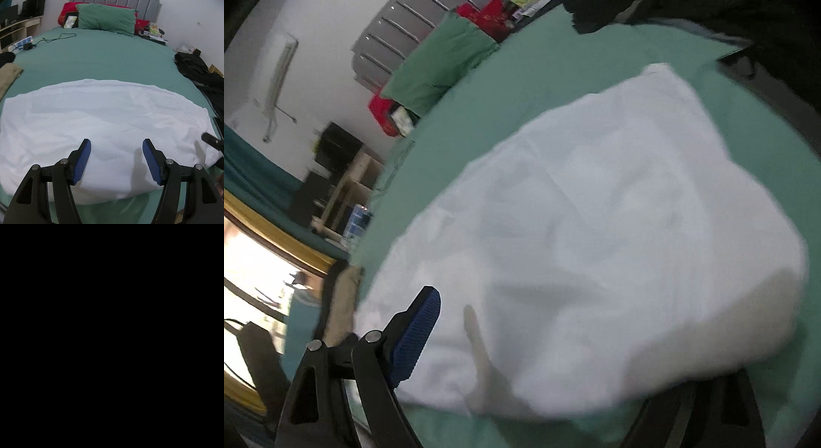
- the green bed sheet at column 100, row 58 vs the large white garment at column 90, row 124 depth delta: 7.8 in
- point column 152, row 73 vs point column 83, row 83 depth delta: 5.1 in
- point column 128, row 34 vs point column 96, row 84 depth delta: 24.8 in
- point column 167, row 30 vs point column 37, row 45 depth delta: 35.1 in
